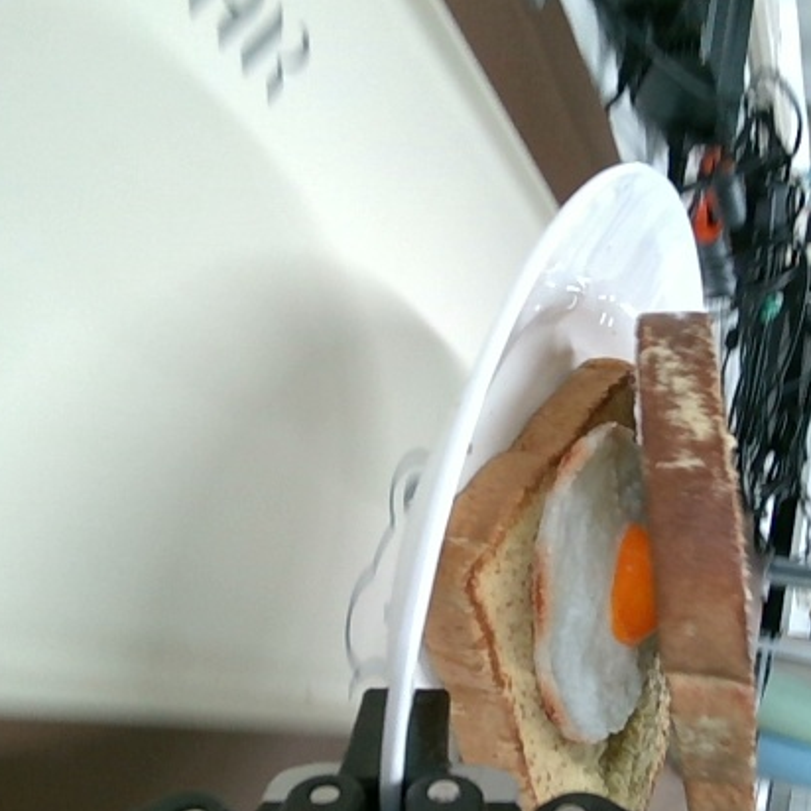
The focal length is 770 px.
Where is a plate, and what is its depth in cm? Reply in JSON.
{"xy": [613, 260], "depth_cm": 21.6}
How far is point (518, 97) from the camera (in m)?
0.374
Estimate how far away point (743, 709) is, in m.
0.156
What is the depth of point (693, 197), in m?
0.638
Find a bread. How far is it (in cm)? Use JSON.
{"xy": [687, 445], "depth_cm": 15.6}
